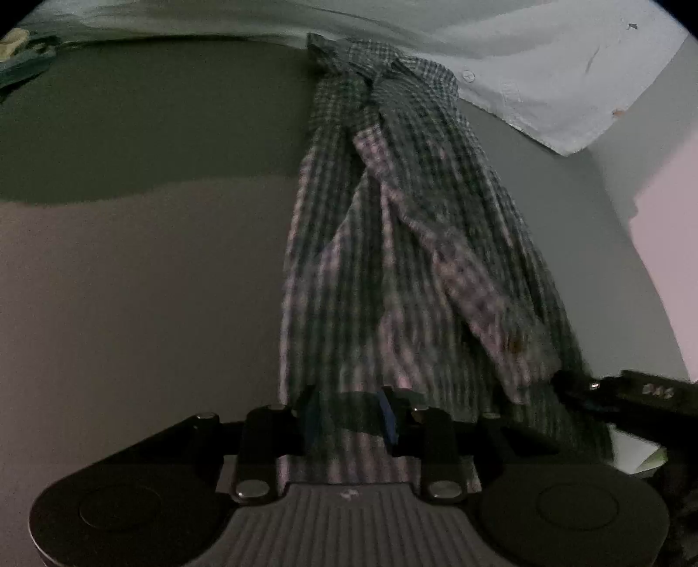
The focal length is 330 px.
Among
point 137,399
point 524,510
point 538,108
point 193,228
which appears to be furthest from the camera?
point 538,108

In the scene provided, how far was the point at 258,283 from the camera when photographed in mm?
185

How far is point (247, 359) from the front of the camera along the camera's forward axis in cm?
16.3

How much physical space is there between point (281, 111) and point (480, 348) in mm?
294

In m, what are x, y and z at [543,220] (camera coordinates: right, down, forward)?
(0.265, -0.132, 0.378)

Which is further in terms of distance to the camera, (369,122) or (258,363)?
(369,122)

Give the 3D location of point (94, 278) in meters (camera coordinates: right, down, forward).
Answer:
(-0.146, -0.022, 0.144)

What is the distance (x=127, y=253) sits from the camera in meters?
0.158

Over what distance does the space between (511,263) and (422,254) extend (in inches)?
3.83

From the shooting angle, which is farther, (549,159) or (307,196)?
(549,159)

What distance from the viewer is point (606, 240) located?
49.6 cm

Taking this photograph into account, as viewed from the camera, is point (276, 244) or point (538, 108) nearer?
point (276, 244)

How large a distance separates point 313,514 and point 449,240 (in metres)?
0.202

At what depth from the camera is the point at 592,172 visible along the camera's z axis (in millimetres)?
647

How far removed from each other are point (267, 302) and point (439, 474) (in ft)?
0.465

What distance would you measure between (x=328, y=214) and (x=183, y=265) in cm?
10.5

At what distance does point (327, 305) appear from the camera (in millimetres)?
185

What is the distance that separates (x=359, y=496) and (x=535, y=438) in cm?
5.5

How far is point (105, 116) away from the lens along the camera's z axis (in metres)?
0.202

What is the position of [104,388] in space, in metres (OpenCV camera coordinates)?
(-0.121, 0.035, 0.125)

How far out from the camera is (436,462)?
70 mm

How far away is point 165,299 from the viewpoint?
158 millimetres

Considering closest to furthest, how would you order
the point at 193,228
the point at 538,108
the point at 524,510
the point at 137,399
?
the point at 524,510
the point at 137,399
the point at 193,228
the point at 538,108
